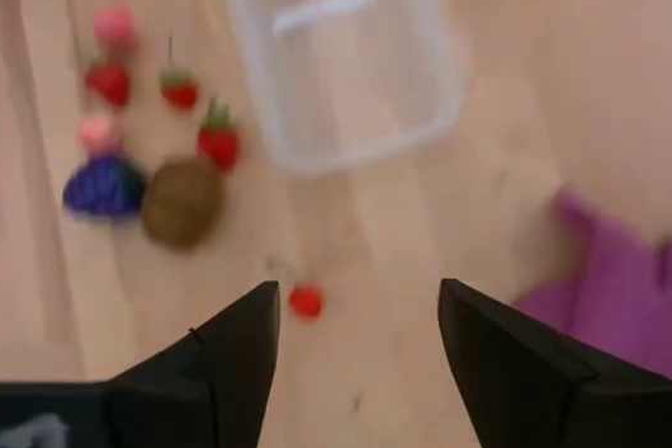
Query: gripper-frame offset to the strawberry at x=219, y=141, in cm? Number only. Count right and down and forward as positive.
Result: -8.0, -1.2, +19.3
Query: In this picture, the small red cherry at x=307, y=293 is left of the gripper or right?
Result: left
Query: Tell me the along-axis distance from the gripper's tips to the small red cherry at x=307, y=293. In cm, please. Number only.
Result: 15.6
